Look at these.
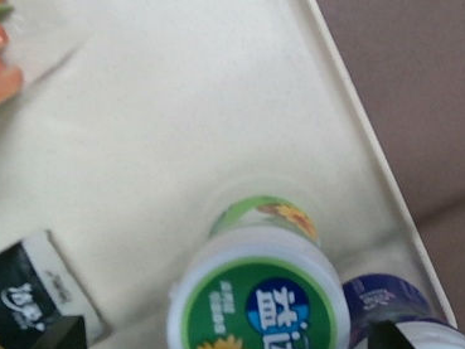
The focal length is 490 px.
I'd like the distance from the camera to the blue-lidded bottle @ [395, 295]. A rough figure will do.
Roughly 0.20 metres.
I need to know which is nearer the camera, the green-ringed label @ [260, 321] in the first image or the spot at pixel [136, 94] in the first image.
The green-ringed label @ [260, 321] in the first image.
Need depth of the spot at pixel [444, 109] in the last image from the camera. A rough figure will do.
Roughly 0.21 metres.
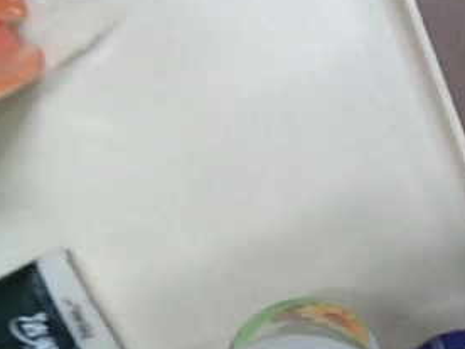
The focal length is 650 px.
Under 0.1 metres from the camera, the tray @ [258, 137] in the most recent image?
No.
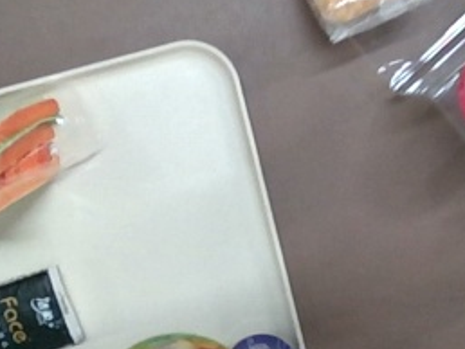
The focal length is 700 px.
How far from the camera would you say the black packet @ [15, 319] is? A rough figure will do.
Roughly 0.45 metres.
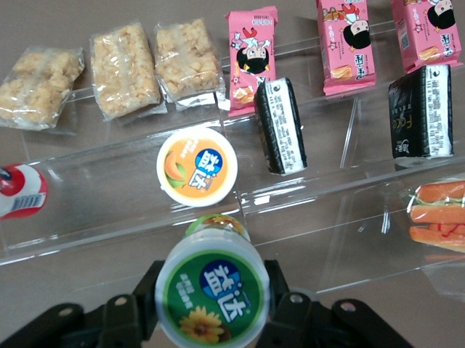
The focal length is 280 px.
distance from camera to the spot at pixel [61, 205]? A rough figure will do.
Roughly 0.35 metres.
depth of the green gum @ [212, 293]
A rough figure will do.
Roughly 0.12 metres.
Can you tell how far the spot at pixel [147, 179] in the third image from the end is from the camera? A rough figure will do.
Roughly 0.25 metres.
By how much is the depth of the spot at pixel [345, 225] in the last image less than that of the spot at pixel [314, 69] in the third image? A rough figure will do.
0.11 metres.
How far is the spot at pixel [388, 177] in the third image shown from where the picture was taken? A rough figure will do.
Roughly 0.48 metres.
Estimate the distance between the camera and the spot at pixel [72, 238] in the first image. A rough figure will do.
Roughly 0.23 metres.
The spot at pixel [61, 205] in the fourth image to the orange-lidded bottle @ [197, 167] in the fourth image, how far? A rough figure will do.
Roughly 0.26 metres.
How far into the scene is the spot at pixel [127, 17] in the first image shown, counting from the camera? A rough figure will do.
Roughly 0.22 metres.
